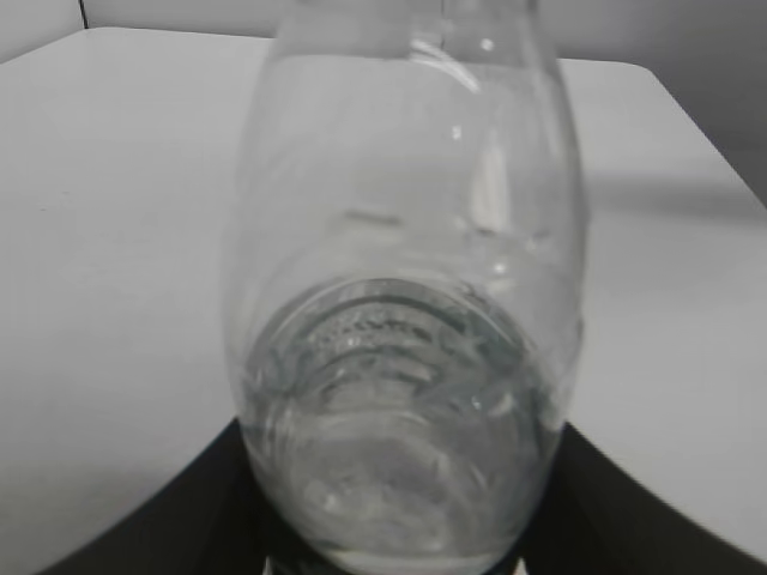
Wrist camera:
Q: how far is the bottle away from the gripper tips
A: About 0.169 meters
